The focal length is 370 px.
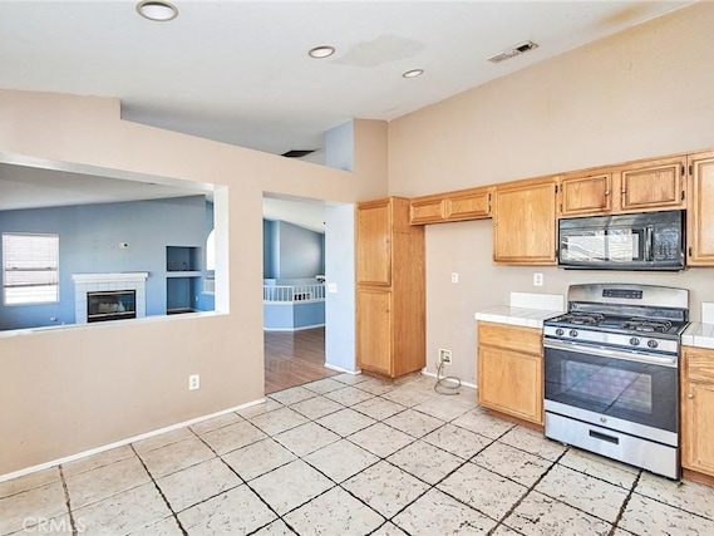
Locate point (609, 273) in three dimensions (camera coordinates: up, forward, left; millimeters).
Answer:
(-41, 3062, -2068)

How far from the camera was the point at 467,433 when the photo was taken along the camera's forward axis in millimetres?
2980

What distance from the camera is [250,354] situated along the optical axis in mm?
3577

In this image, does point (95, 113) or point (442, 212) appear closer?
point (95, 113)

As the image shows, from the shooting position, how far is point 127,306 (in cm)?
827

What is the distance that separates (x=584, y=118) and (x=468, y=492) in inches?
121

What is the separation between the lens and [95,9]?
177 centimetres

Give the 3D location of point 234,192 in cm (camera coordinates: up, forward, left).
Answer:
(70, 341, 115)

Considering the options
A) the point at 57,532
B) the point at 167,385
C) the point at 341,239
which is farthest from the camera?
the point at 341,239

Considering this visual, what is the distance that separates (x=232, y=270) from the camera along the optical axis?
3415 millimetres

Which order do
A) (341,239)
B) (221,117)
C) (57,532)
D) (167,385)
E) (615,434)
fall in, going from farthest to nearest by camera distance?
(341,239) > (221,117) > (167,385) > (615,434) > (57,532)

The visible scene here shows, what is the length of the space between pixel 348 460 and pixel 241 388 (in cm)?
141

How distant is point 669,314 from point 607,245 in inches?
25.1

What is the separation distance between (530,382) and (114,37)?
3622 mm

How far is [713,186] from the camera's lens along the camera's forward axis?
7.74 feet

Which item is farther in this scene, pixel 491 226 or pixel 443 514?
pixel 491 226

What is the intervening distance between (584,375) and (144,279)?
28.4 ft

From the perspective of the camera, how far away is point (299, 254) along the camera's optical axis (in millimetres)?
12289

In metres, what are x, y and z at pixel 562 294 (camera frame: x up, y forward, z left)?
(-0.23, 3.32, -1.83)

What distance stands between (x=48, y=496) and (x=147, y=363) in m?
0.99

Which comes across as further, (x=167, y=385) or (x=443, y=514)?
(x=167, y=385)

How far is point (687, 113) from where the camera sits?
2706 millimetres

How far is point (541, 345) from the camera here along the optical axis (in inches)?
114
